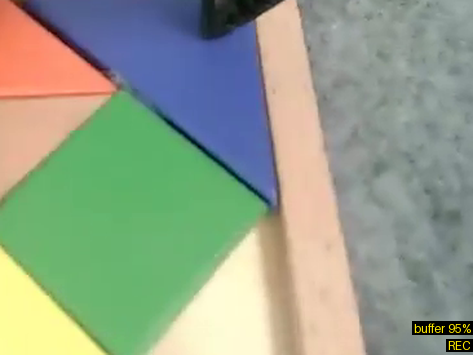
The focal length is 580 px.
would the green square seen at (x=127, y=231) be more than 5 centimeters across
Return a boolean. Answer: false
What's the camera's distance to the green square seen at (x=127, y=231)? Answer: 10.1 centimeters
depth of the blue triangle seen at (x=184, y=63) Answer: 11.8 centimeters
